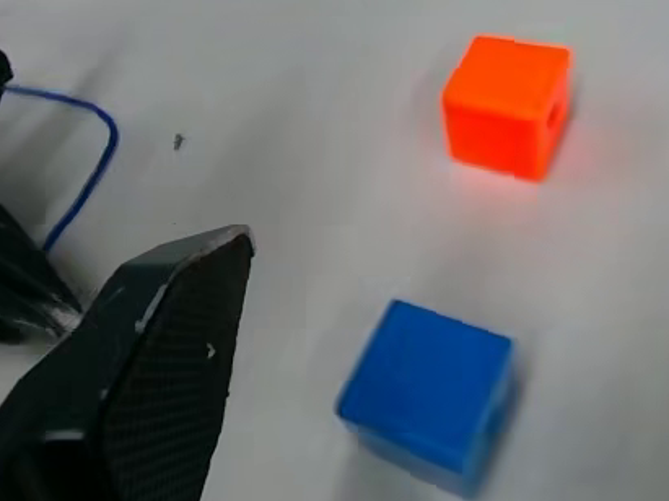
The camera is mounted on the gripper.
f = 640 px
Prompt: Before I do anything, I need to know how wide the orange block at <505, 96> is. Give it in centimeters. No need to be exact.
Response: 4 centimeters

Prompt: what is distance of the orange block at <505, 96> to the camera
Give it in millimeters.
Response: 175 millimeters

